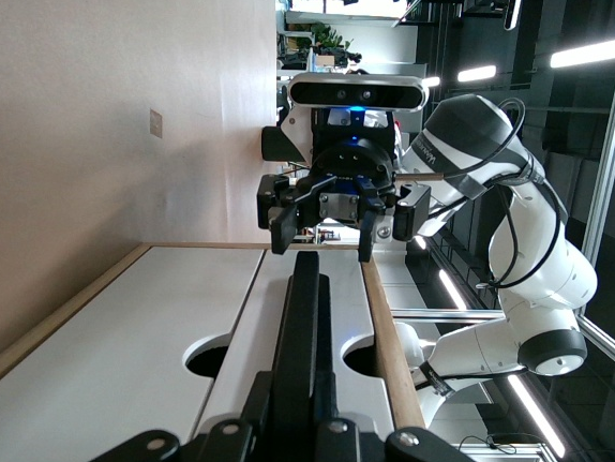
From where the picture was taken, pixel (233, 318) is about 253 millimeters away.
From where the picture was taken, pixel (222, 100) is about 677 millimeters away.
From where the picture was taken, pixel (309, 398) is about 140 millimeters away.
